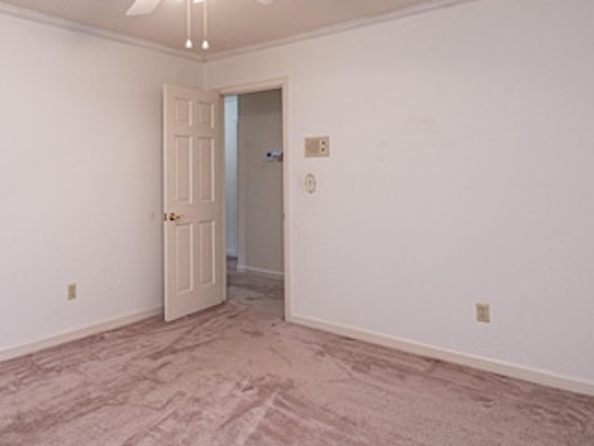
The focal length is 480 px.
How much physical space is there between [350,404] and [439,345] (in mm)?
1014

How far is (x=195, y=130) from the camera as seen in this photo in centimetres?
419

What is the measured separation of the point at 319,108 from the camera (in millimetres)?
3895

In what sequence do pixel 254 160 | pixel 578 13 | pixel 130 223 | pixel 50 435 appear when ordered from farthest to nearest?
pixel 254 160 → pixel 130 223 → pixel 578 13 → pixel 50 435

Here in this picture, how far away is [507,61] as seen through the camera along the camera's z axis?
3.21 meters

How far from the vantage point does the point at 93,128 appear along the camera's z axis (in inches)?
136

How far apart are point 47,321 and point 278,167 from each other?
11.6 ft

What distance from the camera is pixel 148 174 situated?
398 centimetres

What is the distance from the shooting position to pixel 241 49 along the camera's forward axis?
13.7 feet

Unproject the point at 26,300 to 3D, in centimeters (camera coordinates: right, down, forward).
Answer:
(-189, 55, 309)

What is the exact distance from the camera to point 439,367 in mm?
3474

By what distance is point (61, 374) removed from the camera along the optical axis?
2850 millimetres

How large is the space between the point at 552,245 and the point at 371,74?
1.59 metres

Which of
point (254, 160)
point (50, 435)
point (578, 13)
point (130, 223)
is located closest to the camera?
point (50, 435)

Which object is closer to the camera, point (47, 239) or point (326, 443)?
point (326, 443)

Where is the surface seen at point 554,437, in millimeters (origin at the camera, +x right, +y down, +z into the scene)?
(1143, 974, 2709)

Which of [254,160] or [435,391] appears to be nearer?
[435,391]

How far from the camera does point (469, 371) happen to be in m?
3.44

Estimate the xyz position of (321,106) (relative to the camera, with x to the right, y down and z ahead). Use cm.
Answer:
(16, -96, 389)

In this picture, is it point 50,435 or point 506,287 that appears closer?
point 50,435

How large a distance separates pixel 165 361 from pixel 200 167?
1817 mm

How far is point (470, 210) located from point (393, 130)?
0.74 meters

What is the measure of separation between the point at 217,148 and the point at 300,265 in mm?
1378
